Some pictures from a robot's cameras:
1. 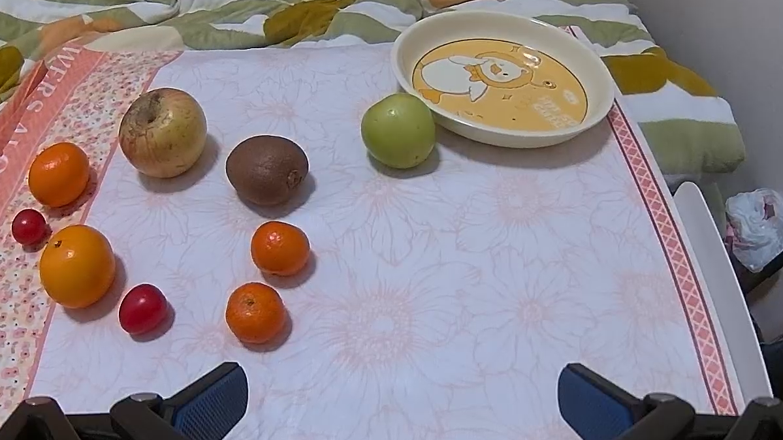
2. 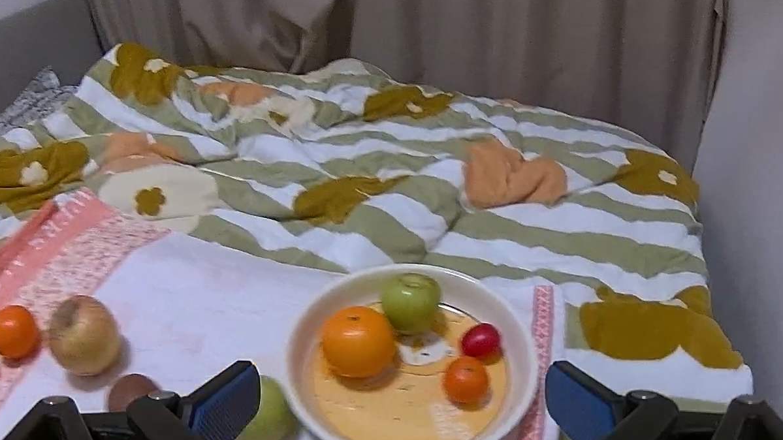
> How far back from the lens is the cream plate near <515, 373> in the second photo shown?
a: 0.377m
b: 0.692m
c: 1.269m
a
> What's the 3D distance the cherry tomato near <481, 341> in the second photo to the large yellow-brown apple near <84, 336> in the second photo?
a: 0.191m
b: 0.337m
b
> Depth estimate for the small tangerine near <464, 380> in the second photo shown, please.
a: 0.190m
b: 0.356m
b
